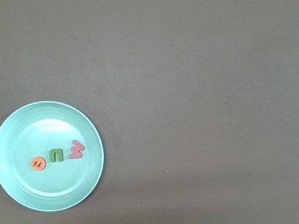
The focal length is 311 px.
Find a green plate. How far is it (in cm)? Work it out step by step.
Location: (40, 188)
Endpoints: (48, 101), (48, 211)
Apparent size = 211 - 101 = 110 px
Actual size ~ 19.9 cm
Depth = focal length * actual size / apparent size = 311 * 19.9 / 110 = 56.3 cm
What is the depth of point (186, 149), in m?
0.58
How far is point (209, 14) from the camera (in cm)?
55.6
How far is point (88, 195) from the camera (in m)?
0.58
